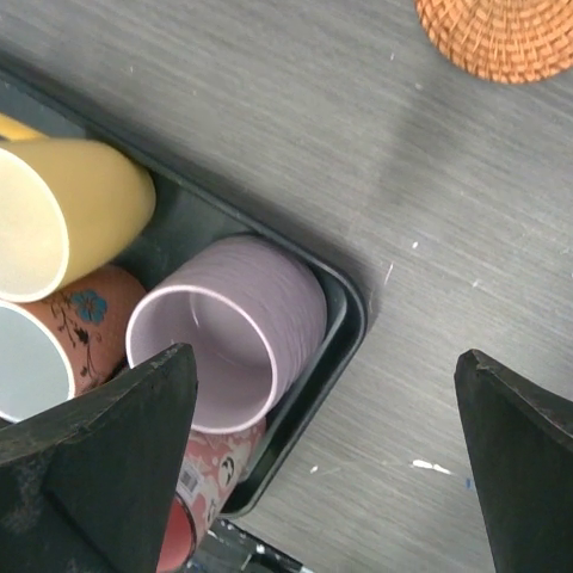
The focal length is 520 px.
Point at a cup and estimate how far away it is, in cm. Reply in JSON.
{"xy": [238, 305], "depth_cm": 26.4}
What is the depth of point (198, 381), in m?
0.330
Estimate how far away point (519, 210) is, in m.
0.298
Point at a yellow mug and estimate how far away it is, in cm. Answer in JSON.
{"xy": [41, 199], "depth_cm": 25.2}
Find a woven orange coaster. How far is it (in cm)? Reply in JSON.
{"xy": [515, 41], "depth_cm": 26.3}
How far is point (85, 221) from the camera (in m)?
0.268
